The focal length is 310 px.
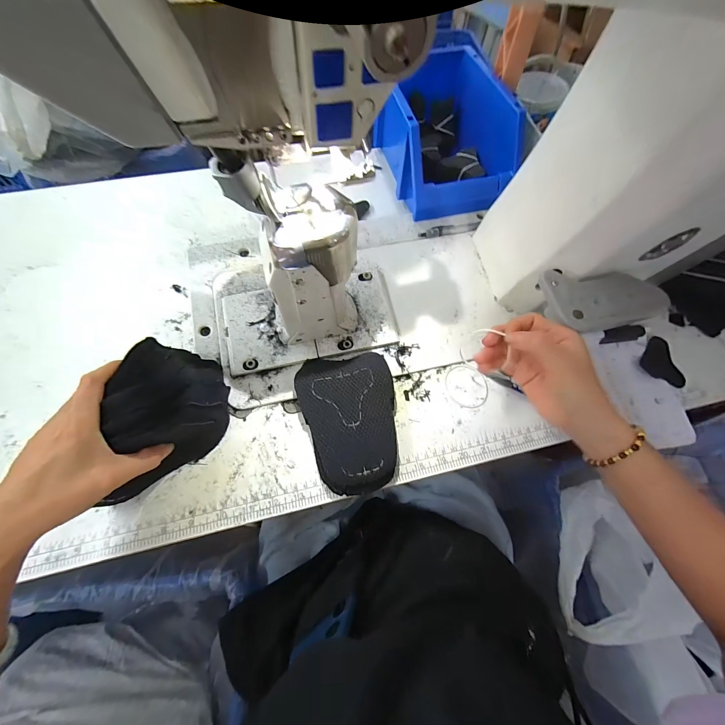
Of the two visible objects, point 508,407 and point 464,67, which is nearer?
point 508,407

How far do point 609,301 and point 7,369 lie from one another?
0.665m

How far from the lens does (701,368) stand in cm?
38.3

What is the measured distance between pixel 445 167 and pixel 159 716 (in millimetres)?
798

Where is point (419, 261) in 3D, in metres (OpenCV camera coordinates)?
(0.077, -0.136, 0.413)

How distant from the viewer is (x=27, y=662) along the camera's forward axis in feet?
1.249

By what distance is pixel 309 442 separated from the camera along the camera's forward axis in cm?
33.8

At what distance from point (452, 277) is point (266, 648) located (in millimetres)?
507

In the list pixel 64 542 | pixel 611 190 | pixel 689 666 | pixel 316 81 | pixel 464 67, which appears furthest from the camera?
pixel 464 67

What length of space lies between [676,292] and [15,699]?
0.938 m

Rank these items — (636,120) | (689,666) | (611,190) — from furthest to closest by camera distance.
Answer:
1. (689,666)
2. (611,190)
3. (636,120)

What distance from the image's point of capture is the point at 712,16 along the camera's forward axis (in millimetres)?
170

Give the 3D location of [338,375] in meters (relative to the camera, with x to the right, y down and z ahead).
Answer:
(-0.026, 0.015, 0.341)

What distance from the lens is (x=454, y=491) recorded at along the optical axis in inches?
19.00

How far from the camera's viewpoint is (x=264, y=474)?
324 millimetres

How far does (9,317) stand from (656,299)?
2.401 ft

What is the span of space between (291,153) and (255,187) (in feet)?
0.134

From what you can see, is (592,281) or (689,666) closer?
(592,281)

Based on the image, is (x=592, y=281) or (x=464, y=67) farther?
(x=464, y=67)

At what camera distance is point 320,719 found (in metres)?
0.201

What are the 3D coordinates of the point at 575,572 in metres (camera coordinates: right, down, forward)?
(0.273, 0.268, 0.393)

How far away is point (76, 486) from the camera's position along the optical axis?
0.227m

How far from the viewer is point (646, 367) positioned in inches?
14.79
